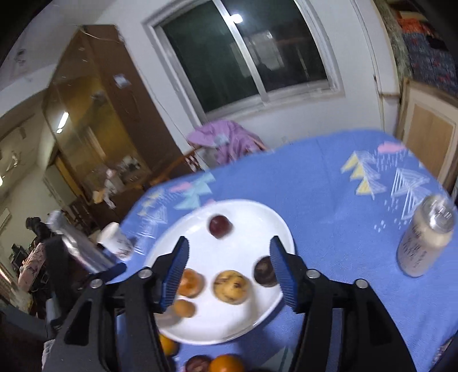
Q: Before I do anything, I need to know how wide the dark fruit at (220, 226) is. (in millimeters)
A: 38mm, roughly.
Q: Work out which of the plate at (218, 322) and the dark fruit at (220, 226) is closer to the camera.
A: The plate, I think.
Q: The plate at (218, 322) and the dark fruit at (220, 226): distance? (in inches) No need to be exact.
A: It's about 6in.
